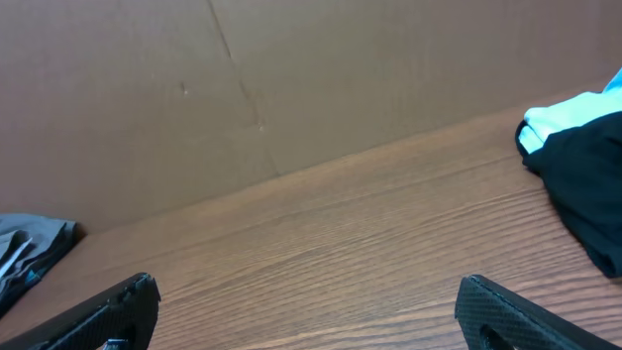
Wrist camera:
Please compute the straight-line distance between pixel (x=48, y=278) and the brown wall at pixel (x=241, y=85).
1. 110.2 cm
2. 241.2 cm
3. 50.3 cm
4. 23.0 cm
3.
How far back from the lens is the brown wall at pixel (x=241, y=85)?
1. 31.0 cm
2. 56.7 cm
2.
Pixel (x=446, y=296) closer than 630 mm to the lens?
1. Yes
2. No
1.
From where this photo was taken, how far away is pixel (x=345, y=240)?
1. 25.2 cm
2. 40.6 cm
2.
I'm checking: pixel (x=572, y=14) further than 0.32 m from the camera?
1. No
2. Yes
2.
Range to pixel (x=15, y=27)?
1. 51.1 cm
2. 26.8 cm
1.
